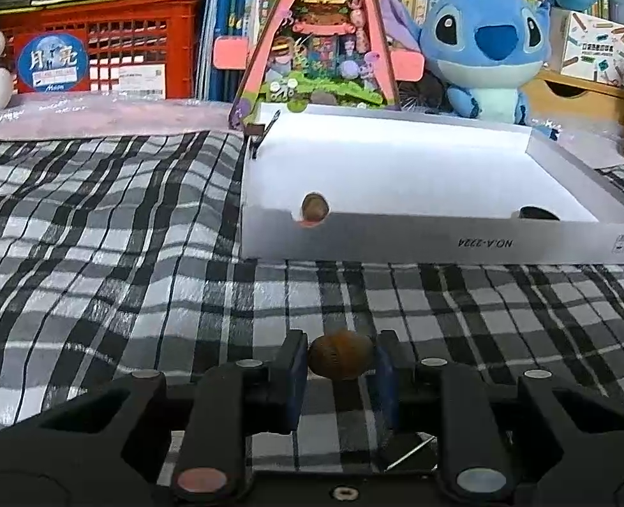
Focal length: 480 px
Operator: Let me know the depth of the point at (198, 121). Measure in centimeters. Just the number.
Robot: 47.3
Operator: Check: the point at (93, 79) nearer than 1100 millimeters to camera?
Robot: yes
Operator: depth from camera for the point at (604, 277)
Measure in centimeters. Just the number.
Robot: 28.4
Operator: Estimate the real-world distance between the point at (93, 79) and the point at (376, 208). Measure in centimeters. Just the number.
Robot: 40.7
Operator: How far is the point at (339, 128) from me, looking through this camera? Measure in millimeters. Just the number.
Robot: 456
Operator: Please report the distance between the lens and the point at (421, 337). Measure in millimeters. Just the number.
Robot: 232
